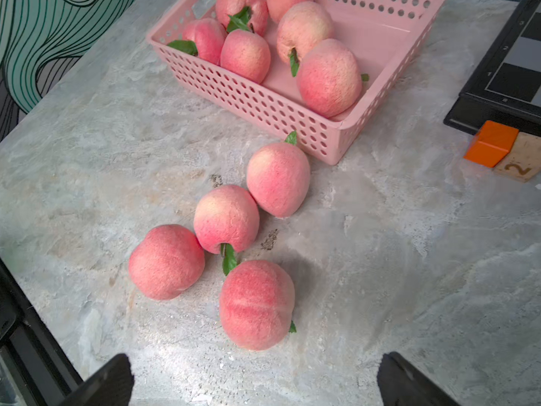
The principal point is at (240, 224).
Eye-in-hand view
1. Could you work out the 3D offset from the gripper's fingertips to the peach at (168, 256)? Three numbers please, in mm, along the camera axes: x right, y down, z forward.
(-83, -18, 163)
